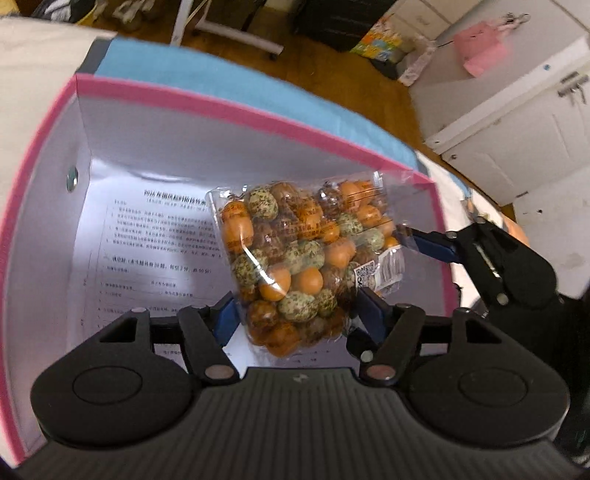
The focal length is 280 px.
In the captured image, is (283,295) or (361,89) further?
(361,89)

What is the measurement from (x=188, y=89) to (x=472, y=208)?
0.526 m

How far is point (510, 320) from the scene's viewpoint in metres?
0.119

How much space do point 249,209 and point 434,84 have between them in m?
1.593

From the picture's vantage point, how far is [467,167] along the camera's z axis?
1.364 meters

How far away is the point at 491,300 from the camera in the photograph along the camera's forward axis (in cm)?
13.8

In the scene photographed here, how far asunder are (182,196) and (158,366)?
0.555ft

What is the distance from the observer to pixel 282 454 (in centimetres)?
3.7

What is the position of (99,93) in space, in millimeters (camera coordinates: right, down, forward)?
(-102, -69, 101)

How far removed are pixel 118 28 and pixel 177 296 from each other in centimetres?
108.1

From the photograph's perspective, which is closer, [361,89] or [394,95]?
[361,89]

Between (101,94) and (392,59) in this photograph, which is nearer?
(101,94)

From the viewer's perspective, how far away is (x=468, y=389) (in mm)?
47

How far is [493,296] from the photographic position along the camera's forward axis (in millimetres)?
138

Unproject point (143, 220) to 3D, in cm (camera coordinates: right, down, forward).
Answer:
(-11.7, -0.6, 18.7)

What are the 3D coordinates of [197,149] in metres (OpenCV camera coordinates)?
(-0.064, -0.050, 0.164)

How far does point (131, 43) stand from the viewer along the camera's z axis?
22.4cm

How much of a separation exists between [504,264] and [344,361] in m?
0.160

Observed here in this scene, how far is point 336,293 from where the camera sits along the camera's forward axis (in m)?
0.137

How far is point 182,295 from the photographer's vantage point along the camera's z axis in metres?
0.187

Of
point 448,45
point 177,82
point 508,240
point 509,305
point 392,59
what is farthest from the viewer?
point 392,59

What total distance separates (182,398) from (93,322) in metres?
0.155

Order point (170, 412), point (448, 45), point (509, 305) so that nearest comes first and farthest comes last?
point (170, 412)
point (509, 305)
point (448, 45)
